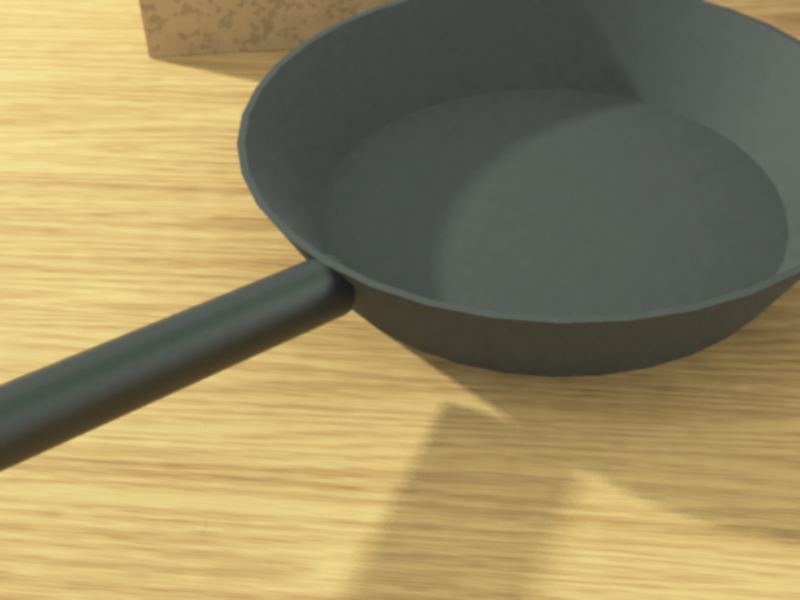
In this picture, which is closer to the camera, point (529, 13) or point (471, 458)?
point (471, 458)

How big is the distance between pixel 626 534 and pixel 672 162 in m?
0.200

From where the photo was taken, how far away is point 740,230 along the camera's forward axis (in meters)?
0.482

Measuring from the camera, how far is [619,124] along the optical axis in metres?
0.545

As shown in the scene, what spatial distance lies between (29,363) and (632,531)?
0.716 feet

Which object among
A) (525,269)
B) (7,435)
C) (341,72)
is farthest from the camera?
(341,72)

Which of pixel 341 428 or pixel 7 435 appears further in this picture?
pixel 341 428

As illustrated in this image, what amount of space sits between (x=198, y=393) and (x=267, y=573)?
8.3 centimetres

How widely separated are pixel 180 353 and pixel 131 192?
178 mm

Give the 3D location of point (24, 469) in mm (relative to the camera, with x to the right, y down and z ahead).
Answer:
(-122, 55, 404)

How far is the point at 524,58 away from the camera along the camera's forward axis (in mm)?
569

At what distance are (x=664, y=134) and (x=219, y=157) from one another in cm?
19.3

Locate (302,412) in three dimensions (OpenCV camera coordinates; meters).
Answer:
(-0.033, 0.038, 0.420)

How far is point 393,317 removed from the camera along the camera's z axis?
0.419 m

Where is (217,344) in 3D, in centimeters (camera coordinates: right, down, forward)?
(-5.5, 1.3, 37.4)

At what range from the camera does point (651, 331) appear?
15.52 inches

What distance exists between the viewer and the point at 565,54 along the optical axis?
0.567 m

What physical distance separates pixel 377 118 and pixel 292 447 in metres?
0.193

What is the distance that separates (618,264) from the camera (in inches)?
18.46

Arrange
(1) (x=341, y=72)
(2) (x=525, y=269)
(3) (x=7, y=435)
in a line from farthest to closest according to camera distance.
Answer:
(1) (x=341, y=72)
(2) (x=525, y=269)
(3) (x=7, y=435)

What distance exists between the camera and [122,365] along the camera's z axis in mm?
354

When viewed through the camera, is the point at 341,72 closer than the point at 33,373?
No

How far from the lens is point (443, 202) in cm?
50.4
